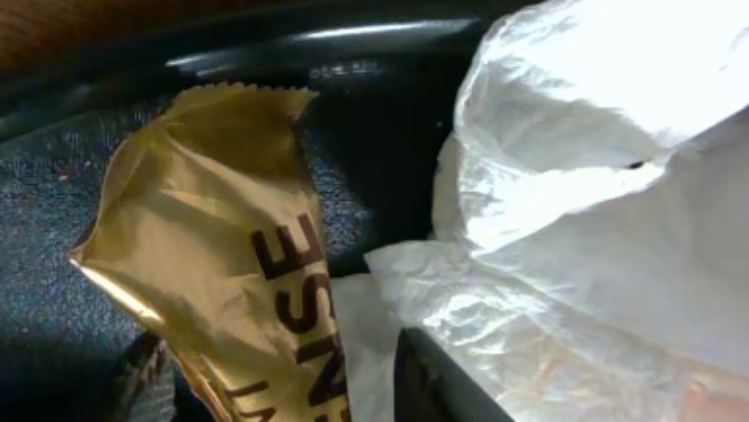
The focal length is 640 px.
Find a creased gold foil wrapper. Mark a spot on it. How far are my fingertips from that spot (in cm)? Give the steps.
Where the fingertips would meet: at (284, 363), depth ≈ 9.5 cm
Creased gold foil wrapper: at (231, 295), depth ≈ 8.0 cm
Forward = object depth − fingertip depth = 8.0 − 9.5 = -1.5 cm
Right of the fingertips ≈ -0.7 cm
Down from the fingertips ≈ -1.4 cm
Total distance = √(forward² + right² + down²) = √((-1.5)² + (-0.7)² + (-1.4)²) = 2.2 cm
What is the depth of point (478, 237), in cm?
8.9
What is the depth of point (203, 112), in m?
0.085
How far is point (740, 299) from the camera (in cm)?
9.4
